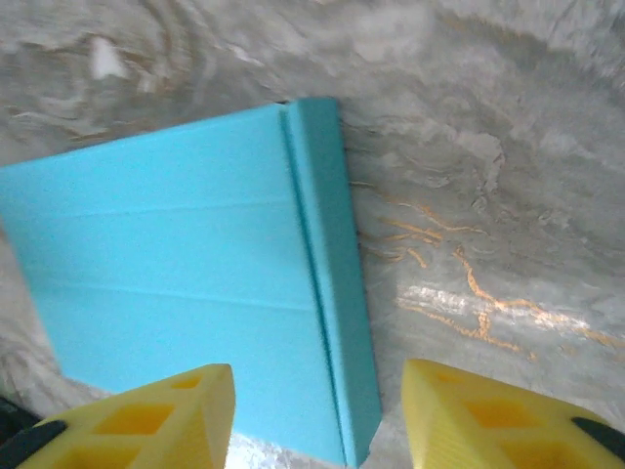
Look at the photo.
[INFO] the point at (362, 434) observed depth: 14.1 cm
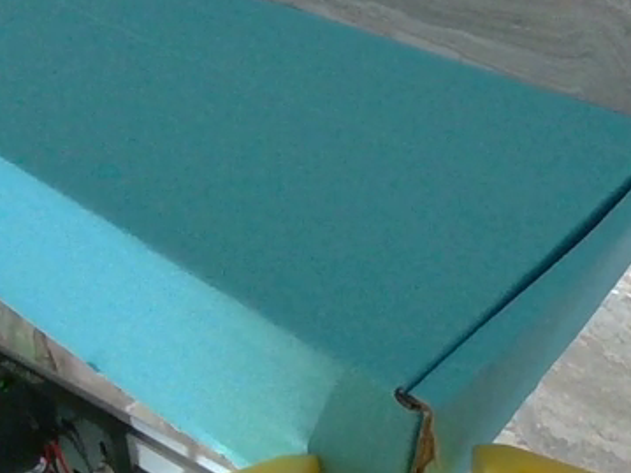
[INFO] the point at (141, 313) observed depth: 10.5 cm
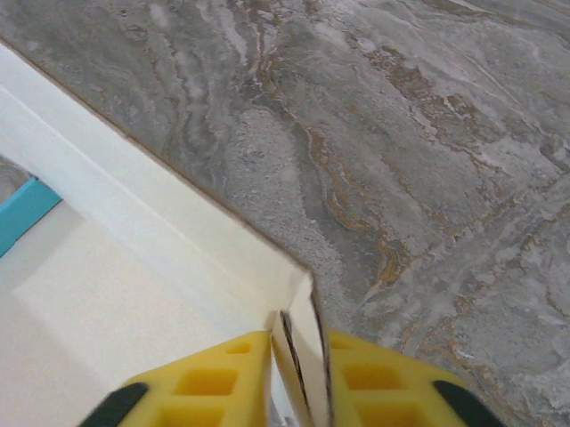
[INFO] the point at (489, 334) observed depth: 20.9 cm
